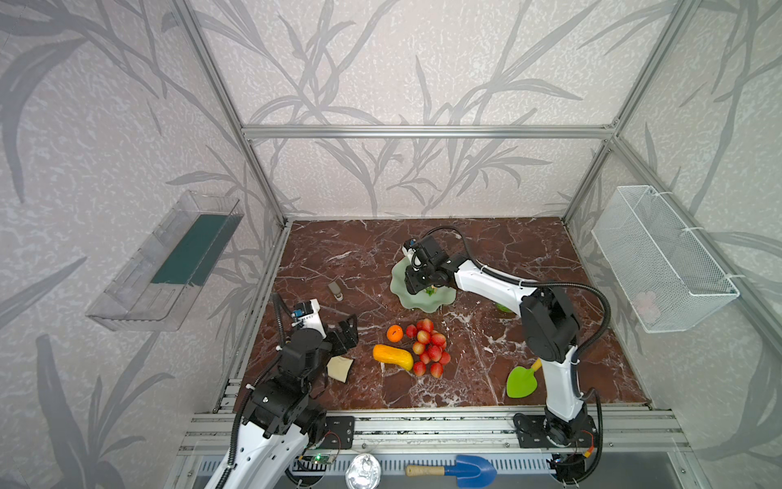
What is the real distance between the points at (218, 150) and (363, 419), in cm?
86.7
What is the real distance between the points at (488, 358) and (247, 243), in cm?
87.9
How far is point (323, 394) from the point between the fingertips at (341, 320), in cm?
18.4
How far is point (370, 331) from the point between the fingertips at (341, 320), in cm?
19.1
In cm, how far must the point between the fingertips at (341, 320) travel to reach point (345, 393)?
21.8
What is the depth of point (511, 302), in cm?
57.2
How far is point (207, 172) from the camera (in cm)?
83.9
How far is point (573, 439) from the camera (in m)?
0.69
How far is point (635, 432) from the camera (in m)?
0.78
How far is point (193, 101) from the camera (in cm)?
78.0
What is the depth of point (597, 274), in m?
1.10
